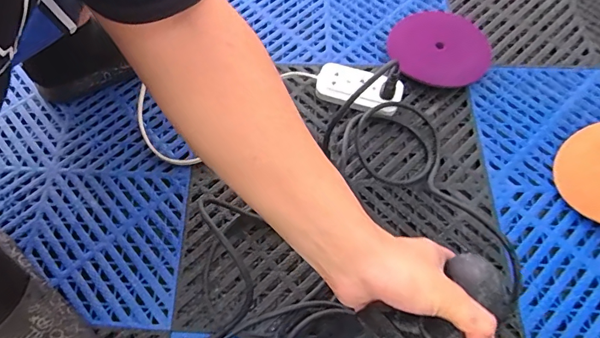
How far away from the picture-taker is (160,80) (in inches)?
12.15

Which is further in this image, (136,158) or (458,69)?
(458,69)

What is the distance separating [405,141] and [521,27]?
0.299m

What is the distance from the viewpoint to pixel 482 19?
793 mm

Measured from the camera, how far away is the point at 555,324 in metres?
0.556

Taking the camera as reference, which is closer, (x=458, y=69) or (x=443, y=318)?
(x=443, y=318)

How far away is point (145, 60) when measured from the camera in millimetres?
305

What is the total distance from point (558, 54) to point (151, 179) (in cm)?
64.3

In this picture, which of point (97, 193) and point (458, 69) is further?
point (458, 69)

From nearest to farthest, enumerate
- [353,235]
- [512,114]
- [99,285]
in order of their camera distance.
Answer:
[353,235], [99,285], [512,114]

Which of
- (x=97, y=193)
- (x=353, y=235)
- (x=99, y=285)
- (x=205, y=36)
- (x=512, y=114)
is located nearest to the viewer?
(x=205, y=36)

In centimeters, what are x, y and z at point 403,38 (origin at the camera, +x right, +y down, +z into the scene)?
(15.6, -20.5, 70.3)

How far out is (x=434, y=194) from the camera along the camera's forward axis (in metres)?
0.603

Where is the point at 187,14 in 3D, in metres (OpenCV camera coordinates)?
(-0.082, -0.112, 0.301)

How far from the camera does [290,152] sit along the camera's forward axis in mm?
331

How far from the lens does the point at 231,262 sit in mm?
543

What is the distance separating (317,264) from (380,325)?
7.0cm

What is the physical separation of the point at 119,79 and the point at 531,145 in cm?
60.0

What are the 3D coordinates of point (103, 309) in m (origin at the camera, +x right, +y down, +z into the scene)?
(-0.239, 0.170, 0.505)

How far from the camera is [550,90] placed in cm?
69.7

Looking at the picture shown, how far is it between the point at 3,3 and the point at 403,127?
0.536 meters

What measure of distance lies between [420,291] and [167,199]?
0.356 metres

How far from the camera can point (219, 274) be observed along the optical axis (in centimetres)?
53.9
